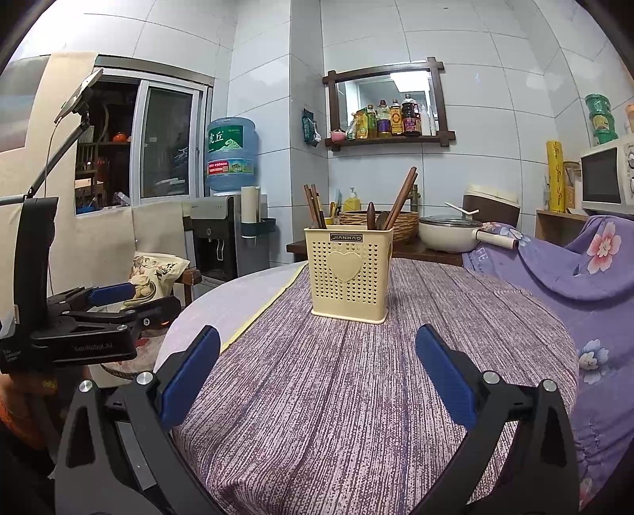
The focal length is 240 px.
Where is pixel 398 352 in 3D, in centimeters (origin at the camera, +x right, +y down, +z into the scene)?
(11.1, 13.2, 30.3)

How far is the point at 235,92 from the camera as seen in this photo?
1243 mm

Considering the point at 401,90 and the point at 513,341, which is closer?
the point at 513,341

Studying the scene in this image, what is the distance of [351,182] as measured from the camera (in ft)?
4.71

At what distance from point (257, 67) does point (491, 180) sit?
149.9 cm

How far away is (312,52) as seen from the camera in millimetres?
1187

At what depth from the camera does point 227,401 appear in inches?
8.60

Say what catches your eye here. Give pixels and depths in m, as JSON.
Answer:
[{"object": "cream perforated utensil holder", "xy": [348, 275], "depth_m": 0.391}, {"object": "pot", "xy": [447, 233], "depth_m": 0.825}, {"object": "round table", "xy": [356, 395], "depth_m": 0.231}]

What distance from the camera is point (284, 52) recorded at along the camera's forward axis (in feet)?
3.34

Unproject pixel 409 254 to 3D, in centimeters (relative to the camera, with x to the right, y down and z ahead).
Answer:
(36.1, -0.7, 90.2)

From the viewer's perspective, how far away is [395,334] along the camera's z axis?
1.148 ft

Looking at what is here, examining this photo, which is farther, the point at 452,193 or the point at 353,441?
the point at 452,193

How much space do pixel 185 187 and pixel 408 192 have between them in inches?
49.54

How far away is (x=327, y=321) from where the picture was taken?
0.41 meters

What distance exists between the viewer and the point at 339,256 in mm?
389

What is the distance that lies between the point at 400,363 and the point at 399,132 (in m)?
1.24

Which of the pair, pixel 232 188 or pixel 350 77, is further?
pixel 350 77

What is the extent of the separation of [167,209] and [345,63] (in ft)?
4.70
